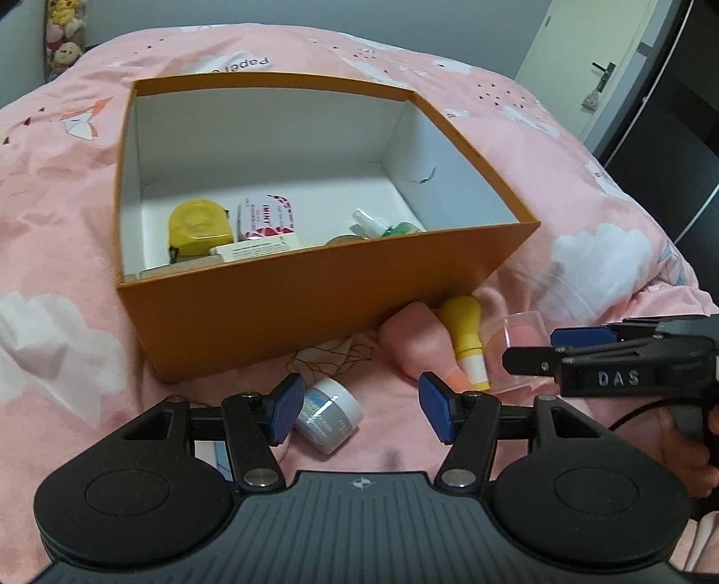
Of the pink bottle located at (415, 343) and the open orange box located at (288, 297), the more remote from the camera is the pink bottle.
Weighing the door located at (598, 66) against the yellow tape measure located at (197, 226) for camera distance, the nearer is the yellow tape measure.
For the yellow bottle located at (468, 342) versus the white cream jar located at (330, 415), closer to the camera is the white cream jar.
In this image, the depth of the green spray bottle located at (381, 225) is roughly 31 centimetres.
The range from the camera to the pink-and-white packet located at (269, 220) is 27 centimetres.
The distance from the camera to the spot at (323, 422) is 19 centimetres.
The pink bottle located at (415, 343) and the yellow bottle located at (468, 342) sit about 5 centimetres from each other.
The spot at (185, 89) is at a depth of 21 centimetres.
